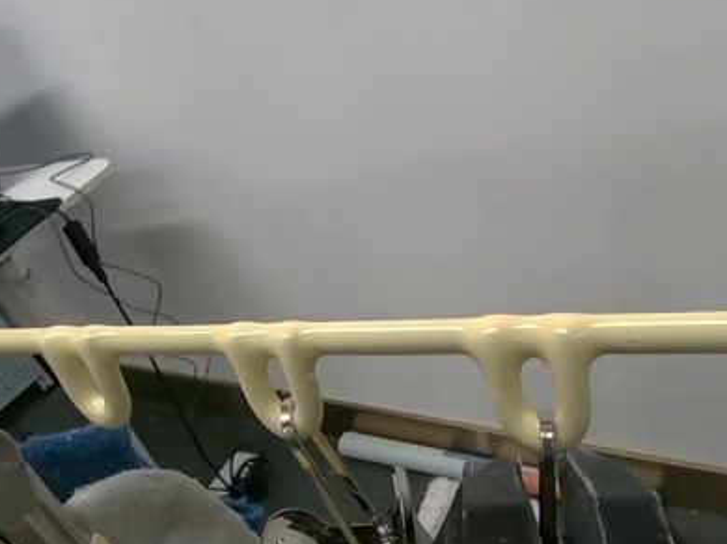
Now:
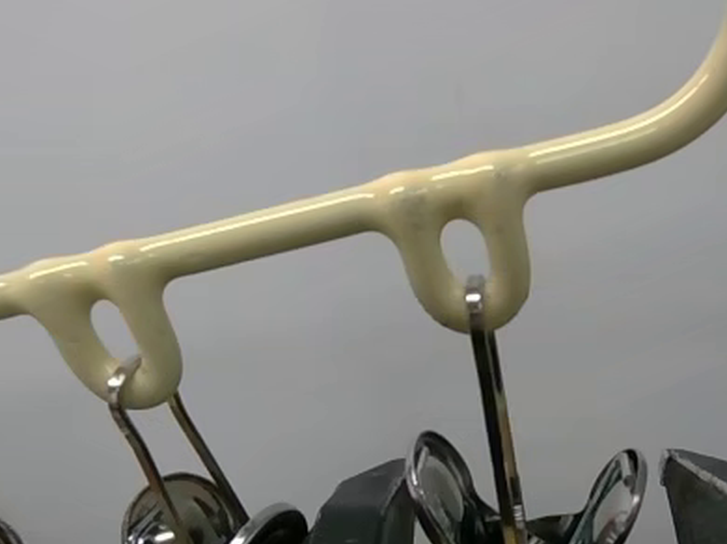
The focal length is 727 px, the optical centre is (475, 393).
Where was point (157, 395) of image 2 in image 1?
moved
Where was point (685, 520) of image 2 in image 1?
on the gripper
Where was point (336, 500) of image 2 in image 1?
on the gripper
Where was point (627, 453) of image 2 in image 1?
on the gripper
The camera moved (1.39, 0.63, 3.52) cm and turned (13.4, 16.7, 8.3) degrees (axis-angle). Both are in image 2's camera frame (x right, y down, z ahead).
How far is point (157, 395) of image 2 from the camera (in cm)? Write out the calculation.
Same point in image 1: it moved, so can't triangulate
Depth by eye ≈ 12.0 cm
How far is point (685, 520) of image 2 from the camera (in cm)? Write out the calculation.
Same point in image 1: it moves with the camera, so can't triangulate
Depth by eye ≈ 9.7 cm
